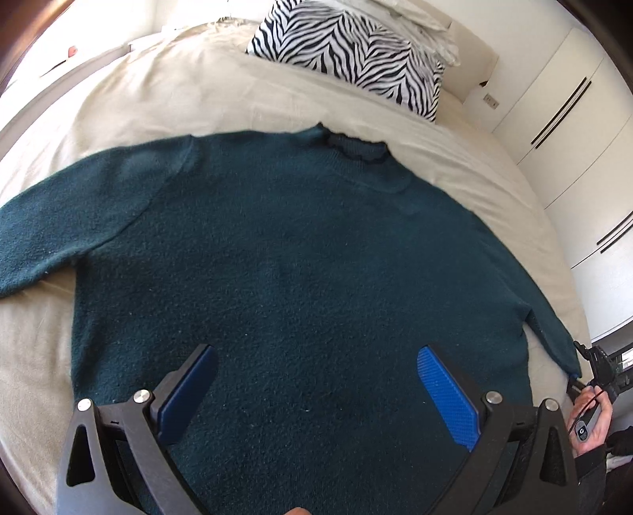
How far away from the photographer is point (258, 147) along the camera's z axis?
225 mm

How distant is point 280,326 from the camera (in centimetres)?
15.2

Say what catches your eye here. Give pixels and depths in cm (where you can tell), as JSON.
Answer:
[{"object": "beige bed", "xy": [178, 91], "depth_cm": 25.3}, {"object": "zebra pillow", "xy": [348, 52]}]

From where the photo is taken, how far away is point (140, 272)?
0.429 ft

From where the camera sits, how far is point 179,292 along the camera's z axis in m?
0.138

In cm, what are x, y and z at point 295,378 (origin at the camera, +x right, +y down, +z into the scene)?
(-1.3, 6.5, 13.9)

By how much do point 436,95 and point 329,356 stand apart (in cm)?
78.3

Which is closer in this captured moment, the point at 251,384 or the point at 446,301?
the point at 251,384

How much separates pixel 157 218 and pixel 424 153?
0.427 m

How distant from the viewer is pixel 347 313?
0.171 m

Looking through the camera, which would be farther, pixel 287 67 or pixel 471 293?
pixel 287 67

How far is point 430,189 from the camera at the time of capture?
0.295 meters

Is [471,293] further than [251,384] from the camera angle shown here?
Yes

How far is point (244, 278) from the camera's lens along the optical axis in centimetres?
15.8

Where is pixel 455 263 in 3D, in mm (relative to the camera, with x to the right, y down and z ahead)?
(152, -11, 234)

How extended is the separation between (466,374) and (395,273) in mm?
130

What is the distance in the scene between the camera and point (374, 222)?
0.734 feet

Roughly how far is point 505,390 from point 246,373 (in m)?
0.260
